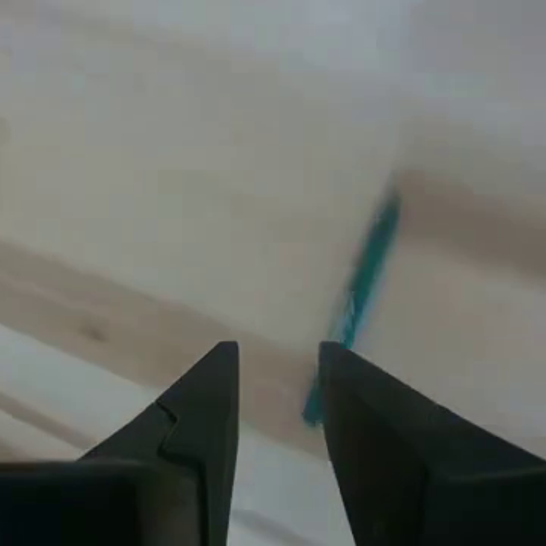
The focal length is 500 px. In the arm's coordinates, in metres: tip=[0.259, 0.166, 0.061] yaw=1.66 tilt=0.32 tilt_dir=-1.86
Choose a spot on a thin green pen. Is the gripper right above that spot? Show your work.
Thin green pen: pixel (355, 305)
Going straight down, the gripper lands at: (323, 280)
Gap right in the picture: about 0.012 m
Gap up in the picture: about -0.009 m
Picture right, in the arm's axes = (cos(yaw), sin(yaw)) = (cos(1.66), sin(1.66)) = (-0.089, 0.996)
Picture up, in the arm's axes = (-sin(yaw), cos(yaw)) = (-0.996, -0.089)
Move = gap right * picture right + gap up * picture up = 0.012 * (-0.089, 0.996) + (-0.009) * (-0.996, -0.089) = (0.008, 0.013) m
Goal = tip + move = (0.259, 0.166) + (0.008, 0.013) = (0.267, 0.179) m
Distance to move = sqrt(0.008^2 + 0.013^2) = 0.015 m
Lined up (within 0.02 m)? 0.015 < 0.02, so yes
